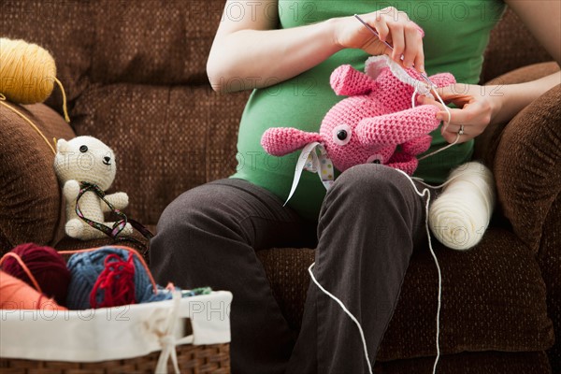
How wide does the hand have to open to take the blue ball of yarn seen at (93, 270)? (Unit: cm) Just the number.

8

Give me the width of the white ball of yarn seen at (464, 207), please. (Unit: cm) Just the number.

10

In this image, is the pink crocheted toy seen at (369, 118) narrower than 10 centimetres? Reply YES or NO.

NO.

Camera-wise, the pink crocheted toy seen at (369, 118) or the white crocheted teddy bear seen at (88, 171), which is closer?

pink crocheted toy

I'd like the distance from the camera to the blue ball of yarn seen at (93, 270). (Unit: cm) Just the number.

167

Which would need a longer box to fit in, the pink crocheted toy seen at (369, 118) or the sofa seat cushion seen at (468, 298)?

sofa seat cushion

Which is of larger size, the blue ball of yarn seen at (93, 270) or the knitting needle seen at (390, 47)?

knitting needle

